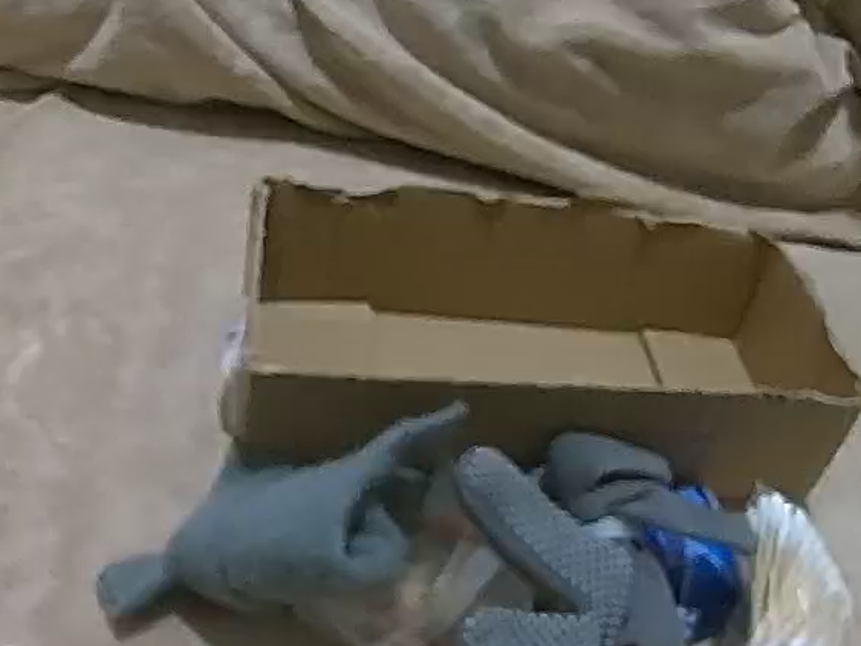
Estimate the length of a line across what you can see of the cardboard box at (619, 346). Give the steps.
Real span ~ 27.3 cm
Endpoints: (246, 313), (849, 367)
Apparent span = sqrt((849 - 246)**2 + (367 - 313)**2) = 605 px
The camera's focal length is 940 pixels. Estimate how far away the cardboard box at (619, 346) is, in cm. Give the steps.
Distance from the camera = focal length * real span / apparent span = 940 * 27.3 / 605 = 42.4 cm
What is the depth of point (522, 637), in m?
0.291
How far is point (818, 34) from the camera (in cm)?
56.6
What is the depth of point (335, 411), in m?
0.330
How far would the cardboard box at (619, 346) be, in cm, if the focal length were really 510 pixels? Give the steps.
Distance from the camera = focal length * real span / apparent span = 510 * 27.3 / 605 = 23.0 cm
